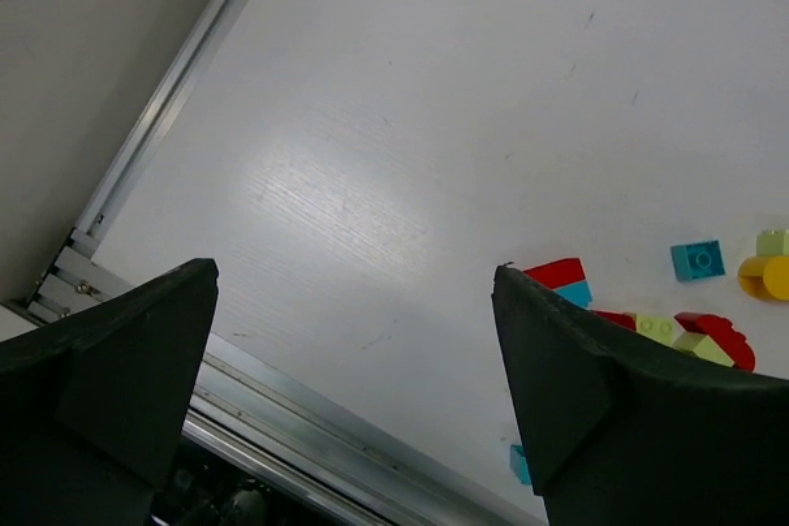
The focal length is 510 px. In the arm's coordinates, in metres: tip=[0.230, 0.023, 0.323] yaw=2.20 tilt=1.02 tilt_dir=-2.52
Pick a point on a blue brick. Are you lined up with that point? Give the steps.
Blue brick: at (694, 259)
Spot straight below the gripper: (361, 286)
Error right in the picture ≈ 0.292 m
Error up in the picture ≈ 0.025 m
Picture right, in the arm's axes = (cos(yaw), sin(yaw)) = (cos(2.20), sin(2.20)) = (-0.589, 0.808)
Picture up, in the arm's axes = (-sin(yaw), cos(yaw)) = (-0.808, -0.589)
Move = error right * picture right + error up * picture up = 0.292 * (-0.589, 0.808) + 0.025 * (-0.808, -0.589) = (-0.192, 0.221) m
Target = tip + move = (0.230, 0.023) + (-0.192, 0.221) = (0.038, 0.244) m
Length of the move = sqrt((-0.192)^2 + 0.221^2) = 0.293 m
Lined up (within 0.02 m)? 0.293 >= 0.02, so no
